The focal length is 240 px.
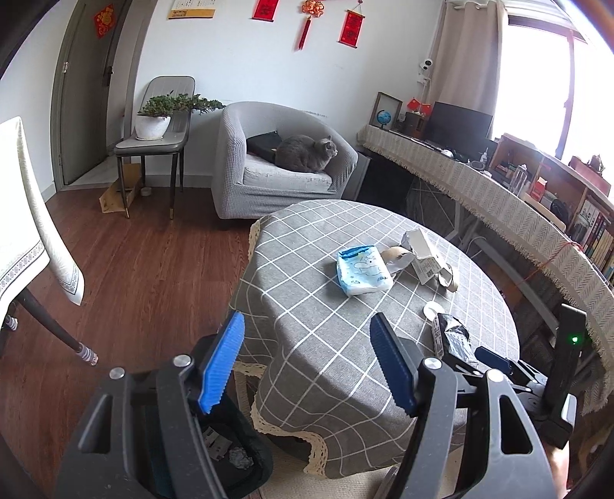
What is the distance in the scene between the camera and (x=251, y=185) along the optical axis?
3.393ft

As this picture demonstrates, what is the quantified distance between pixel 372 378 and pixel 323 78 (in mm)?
1749

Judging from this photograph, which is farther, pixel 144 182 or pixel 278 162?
pixel 144 182

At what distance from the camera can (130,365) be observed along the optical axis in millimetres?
523

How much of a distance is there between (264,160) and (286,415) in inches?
47.15

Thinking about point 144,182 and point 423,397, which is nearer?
point 423,397

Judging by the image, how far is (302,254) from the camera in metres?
0.311

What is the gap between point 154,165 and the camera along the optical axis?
4.388 ft

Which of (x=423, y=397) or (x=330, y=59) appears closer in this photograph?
(x=423, y=397)

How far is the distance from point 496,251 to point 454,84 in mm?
1301

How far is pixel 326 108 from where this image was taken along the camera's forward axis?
146.1 cm

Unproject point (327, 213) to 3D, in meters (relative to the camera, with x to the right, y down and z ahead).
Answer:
(0.042, -0.077, 0.434)

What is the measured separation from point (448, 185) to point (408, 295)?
964 mm

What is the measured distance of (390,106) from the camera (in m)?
1.515

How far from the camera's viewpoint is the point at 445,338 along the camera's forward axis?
0.215 metres

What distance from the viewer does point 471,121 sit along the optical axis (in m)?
1.080

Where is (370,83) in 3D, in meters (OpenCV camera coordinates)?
(0.489, -1.288, 1.381)
